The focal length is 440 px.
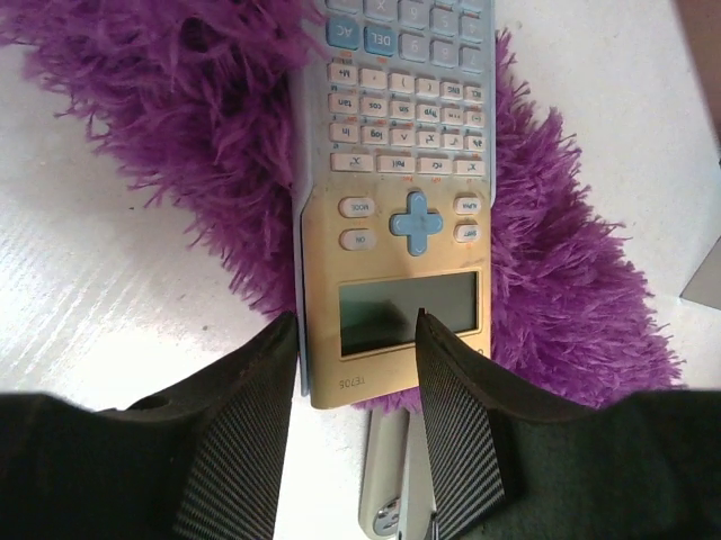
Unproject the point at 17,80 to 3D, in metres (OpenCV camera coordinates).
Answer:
(-0.104, -0.057, 0.133)

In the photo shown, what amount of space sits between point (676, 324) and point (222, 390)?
408mm

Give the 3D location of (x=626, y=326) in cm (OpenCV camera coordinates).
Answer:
(11.7, 2.5, 19.3)

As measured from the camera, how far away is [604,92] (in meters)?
0.253

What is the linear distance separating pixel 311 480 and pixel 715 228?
0.367 m

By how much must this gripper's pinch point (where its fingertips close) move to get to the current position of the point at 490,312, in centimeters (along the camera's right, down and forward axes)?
(5.1, -0.2, 1.8)

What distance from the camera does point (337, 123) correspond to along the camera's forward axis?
0.420 feet

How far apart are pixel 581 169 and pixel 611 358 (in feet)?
0.397

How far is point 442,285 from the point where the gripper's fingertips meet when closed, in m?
0.033

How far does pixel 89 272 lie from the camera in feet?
0.512

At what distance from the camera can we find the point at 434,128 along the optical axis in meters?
0.144

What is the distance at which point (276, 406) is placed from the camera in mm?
111

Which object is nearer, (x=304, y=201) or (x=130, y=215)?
(x=304, y=201)

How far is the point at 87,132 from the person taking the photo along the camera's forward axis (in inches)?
5.69

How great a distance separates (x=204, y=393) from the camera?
8.0 centimetres

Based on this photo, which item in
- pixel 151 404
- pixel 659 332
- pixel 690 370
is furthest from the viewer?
pixel 690 370

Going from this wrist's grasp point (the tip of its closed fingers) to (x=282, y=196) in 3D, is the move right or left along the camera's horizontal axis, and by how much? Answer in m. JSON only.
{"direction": "left", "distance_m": 0.023}

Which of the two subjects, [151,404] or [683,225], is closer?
[151,404]

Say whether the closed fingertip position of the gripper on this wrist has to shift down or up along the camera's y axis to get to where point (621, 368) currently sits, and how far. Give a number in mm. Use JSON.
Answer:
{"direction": "down", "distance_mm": 27}

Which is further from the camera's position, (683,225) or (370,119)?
(683,225)

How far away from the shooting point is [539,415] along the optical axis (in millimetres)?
64

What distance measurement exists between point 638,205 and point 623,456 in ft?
1.024

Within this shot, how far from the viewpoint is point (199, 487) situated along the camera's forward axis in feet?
0.201

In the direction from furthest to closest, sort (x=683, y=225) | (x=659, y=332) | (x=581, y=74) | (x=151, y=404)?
(x=659, y=332), (x=683, y=225), (x=581, y=74), (x=151, y=404)

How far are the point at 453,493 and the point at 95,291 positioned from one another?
13.9cm

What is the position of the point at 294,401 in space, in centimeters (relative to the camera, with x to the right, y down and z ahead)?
(-3.2, 6.3, 21.1)

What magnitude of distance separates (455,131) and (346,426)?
6.21 inches
